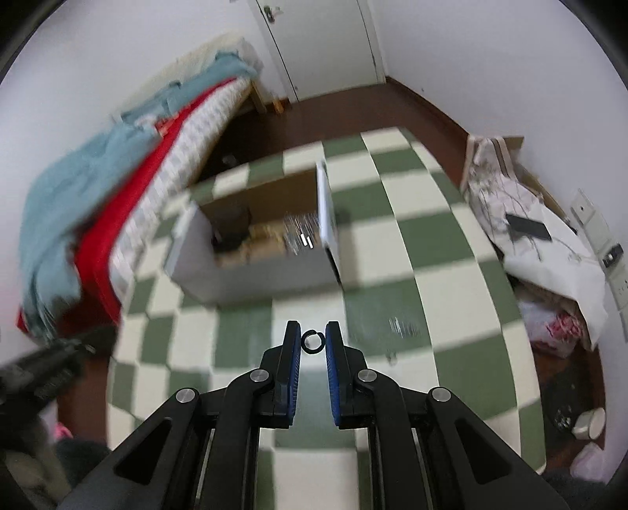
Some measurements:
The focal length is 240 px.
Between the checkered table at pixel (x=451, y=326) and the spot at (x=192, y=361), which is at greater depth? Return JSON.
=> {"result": "spot at (x=192, y=361)"}
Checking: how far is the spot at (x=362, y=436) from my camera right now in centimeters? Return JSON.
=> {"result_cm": 16.5}
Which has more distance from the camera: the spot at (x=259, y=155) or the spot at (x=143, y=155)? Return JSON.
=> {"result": "spot at (x=259, y=155)"}
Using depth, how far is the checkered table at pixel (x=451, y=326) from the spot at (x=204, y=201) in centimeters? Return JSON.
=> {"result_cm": 32.8}
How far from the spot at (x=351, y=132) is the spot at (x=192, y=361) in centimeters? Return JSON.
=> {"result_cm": 144.4}
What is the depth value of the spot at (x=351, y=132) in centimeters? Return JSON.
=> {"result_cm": 129.2}
